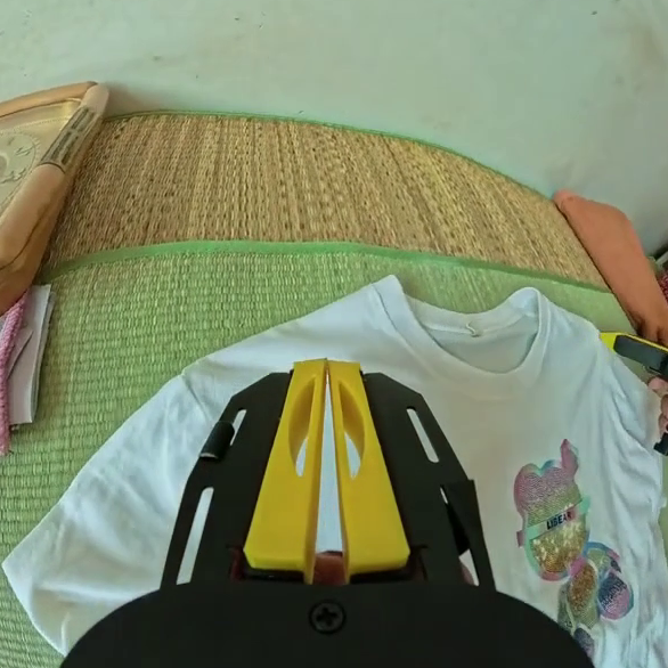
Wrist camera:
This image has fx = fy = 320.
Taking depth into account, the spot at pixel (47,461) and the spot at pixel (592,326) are 25.5 inches apart.
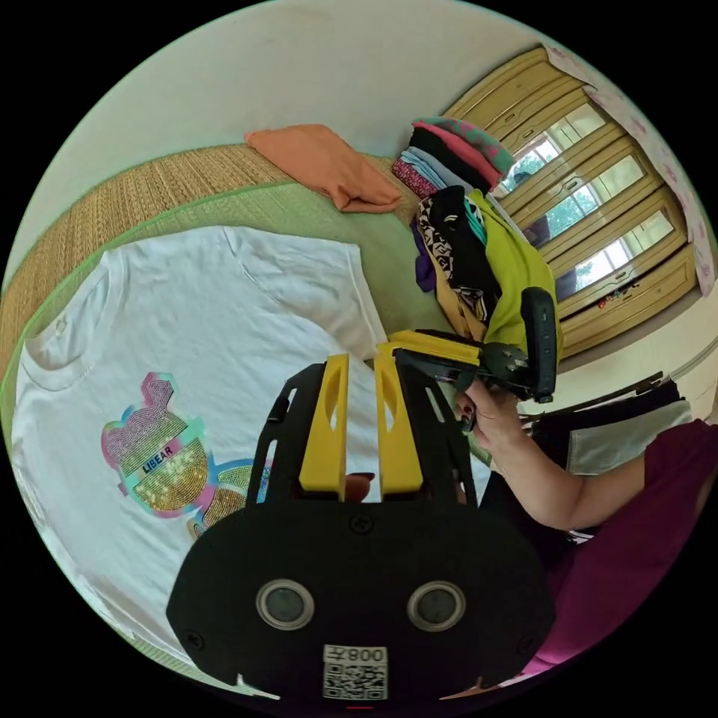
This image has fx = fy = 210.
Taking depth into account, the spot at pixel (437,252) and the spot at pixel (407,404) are 18.8 inches apart.
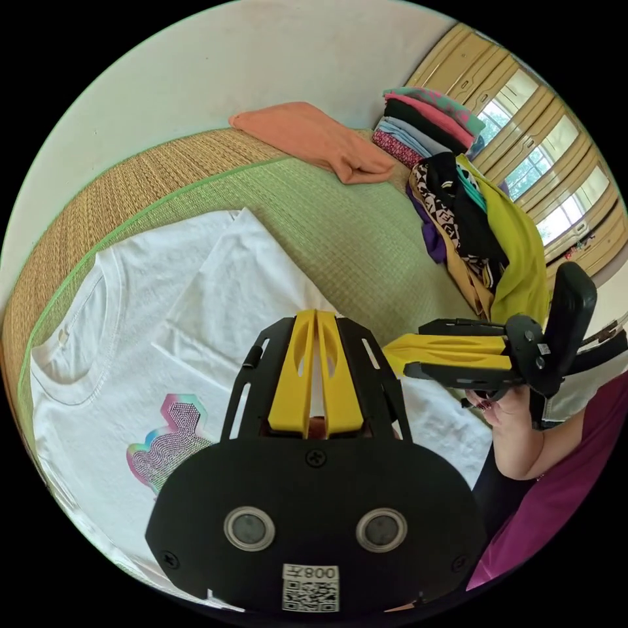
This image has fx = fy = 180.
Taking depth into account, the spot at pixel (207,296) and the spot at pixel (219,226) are 3.7 inches apart.
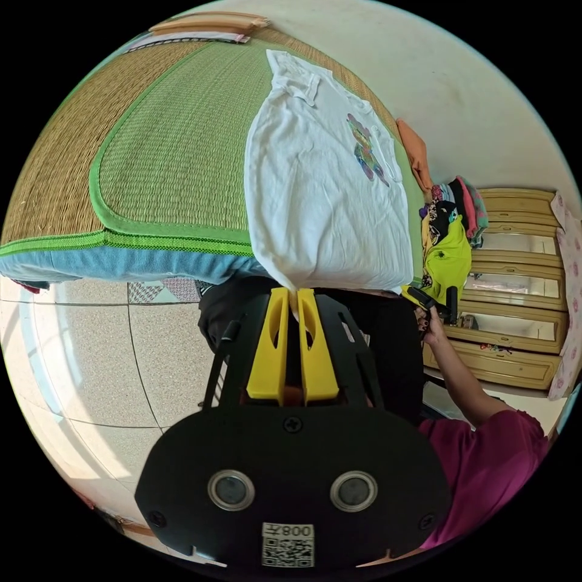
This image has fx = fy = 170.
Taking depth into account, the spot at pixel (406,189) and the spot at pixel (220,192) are 28.7 inches apart.
